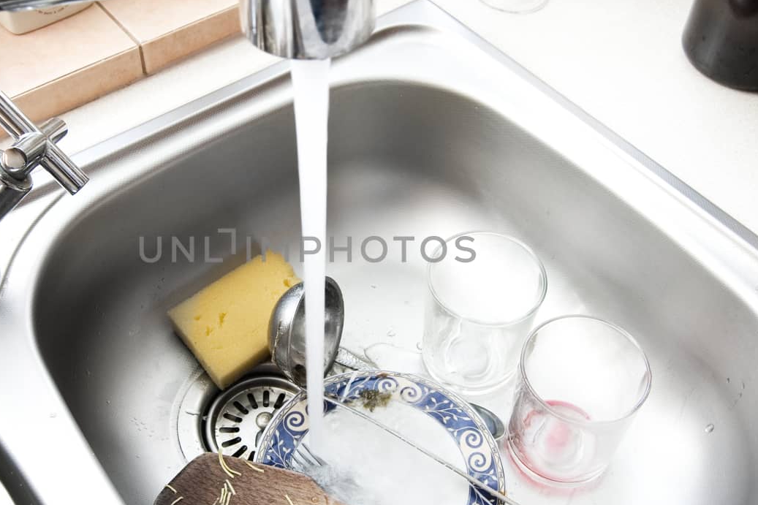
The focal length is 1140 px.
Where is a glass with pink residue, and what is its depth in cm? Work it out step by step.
Pixel: (575, 398)
Edge pixels: (544, 482), (603, 321)
Size in pixels = √((603 − 544)² + (482 − 321)²) = 171 px
True size ≈ 10.9 cm
Distance = focal length × true size ÷ size in pixels = 1140 × 10.9 ÷ 171 = 72.7 cm
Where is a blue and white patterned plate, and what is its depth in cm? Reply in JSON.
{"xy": [433, 410], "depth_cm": 73.9}
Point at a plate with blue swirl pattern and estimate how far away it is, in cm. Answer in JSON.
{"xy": [389, 473], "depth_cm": 72.2}
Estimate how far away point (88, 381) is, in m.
0.755
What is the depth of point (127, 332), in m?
0.791
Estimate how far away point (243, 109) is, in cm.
79.2
